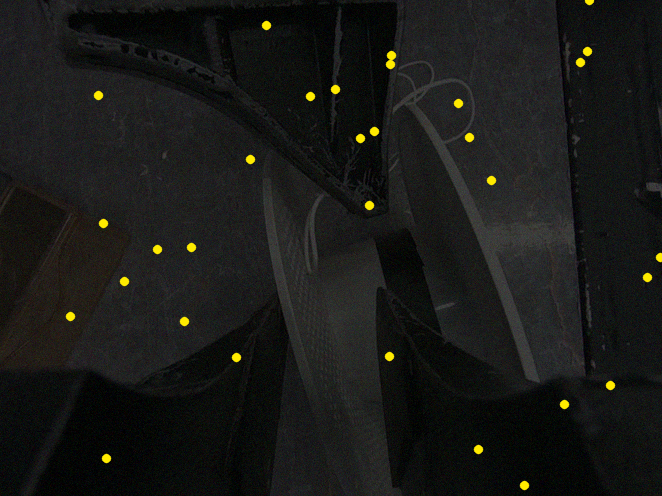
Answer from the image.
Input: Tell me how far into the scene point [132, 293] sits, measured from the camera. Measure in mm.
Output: 360 mm or so.
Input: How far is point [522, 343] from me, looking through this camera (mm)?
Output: Somewhere near 114 mm.
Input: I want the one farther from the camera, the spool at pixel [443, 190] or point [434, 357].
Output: The spool at pixel [443, 190], it's more distant.
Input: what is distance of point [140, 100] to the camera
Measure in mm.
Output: The depth is 401 mm.
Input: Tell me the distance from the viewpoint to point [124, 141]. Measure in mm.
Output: Close to 394 mm.
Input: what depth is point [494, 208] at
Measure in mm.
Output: Point [494, 208] sits about 318 mm away.
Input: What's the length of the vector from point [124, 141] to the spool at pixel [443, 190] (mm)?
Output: Looks like 361 mm.
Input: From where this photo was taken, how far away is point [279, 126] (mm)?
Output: Depth: 133 mm.
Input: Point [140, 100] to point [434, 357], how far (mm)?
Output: Somewhere around 418 mm.
